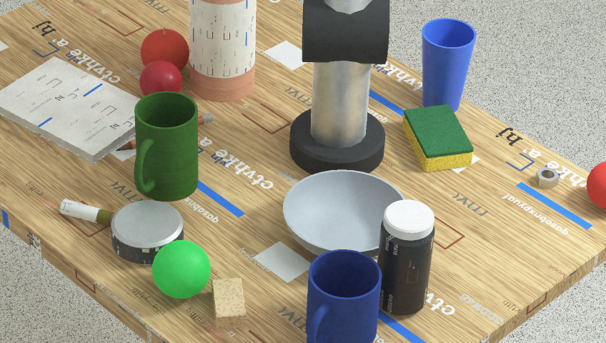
- how far point (314, 277) from the nut at (547, 178)
(in centimetres)
- 39 cm
- depth from camera for the nut at (547, 178)
(in centimetres)
- 190 cm
- I need to know if the ball at (181, 269) is closer than 200 cm to the camera.
- Yes
- I want to know how far the bowl at (339, 211) is from the camera. (in centimetres)
- 185 cm
- What depth does the camera see point (356, 239) at? (in centimetres)
- 181 cm
- Estimate the distance between the camera and the box at (229, 303). (in centimetres)
- 170 cm
- Which one is farther, camera-wise: point (314, 277) or point (130, 138)?
- Point (130, 138)
- Find the distance between point (212, 289) and the camera. (in centimetres)
- 172 cm
